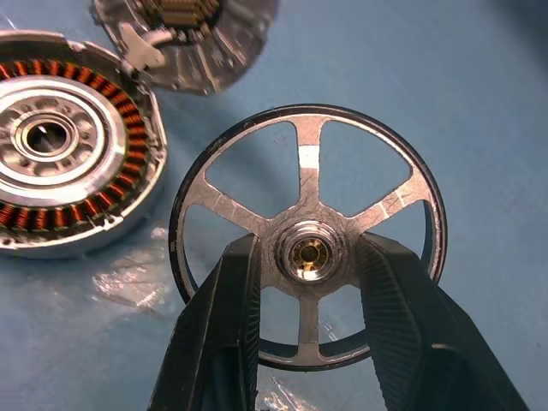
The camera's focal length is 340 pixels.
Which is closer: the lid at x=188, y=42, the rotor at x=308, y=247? The rotor
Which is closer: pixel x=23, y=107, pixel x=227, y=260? Pixel x=227, y=260
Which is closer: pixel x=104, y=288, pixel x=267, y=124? Pixel x=267, y=124
